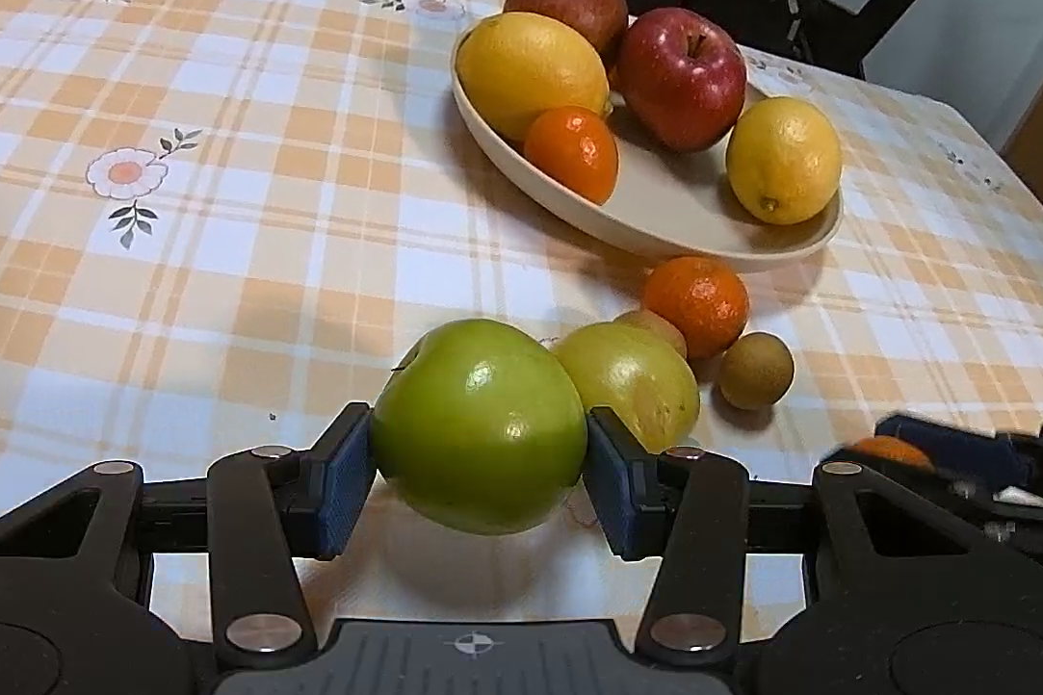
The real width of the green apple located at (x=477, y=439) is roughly 0.041 metres.
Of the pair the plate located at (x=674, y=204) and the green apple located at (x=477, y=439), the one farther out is the plate.
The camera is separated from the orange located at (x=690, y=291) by 0.231 metres.
